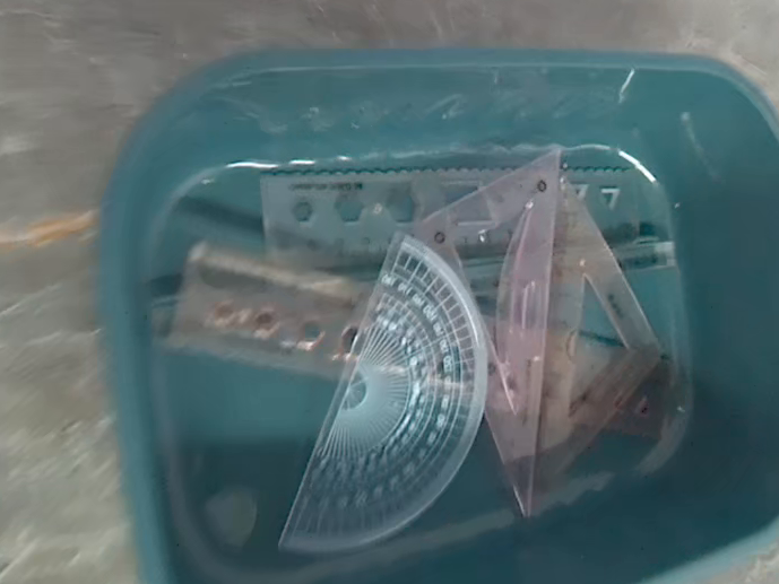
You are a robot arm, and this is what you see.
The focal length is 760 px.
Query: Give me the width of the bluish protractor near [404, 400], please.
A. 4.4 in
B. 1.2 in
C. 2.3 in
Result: C
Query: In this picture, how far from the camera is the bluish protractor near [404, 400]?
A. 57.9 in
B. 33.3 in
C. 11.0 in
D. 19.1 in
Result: C
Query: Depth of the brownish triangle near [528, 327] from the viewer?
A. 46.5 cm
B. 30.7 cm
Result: B
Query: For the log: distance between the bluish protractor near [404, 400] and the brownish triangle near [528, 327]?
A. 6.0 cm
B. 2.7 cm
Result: A
